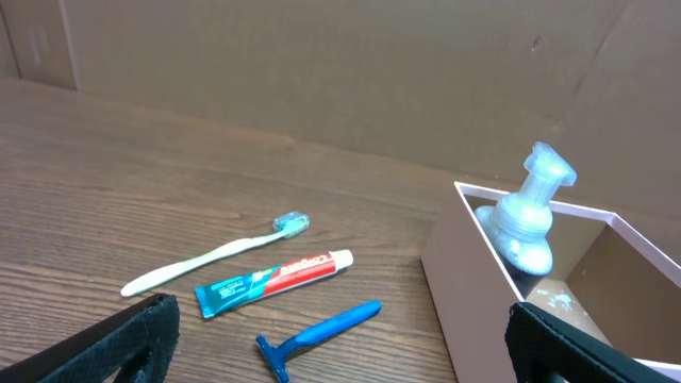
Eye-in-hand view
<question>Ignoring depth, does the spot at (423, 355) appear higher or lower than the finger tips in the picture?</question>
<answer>In the picture, the spot at (423, 355) appears lower than the finger tips.</answer>
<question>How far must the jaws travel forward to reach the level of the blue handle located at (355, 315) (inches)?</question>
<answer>5.8 in along the approach axis.</answer>
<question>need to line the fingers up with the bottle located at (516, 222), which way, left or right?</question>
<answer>I'm going with right.</answer>
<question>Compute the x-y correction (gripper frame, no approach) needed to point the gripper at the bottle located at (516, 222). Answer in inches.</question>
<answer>Go 5.3 in right and 2.6 in down.</answer>
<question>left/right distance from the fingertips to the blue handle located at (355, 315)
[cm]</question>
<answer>Maybe 1.3 cm right.</answer>
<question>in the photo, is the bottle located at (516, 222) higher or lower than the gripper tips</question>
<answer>The bottle located at (516, 222) is higher in the photo.</answer>
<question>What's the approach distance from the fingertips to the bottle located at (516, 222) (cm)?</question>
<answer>I'd say 15.9 cm.</answer>
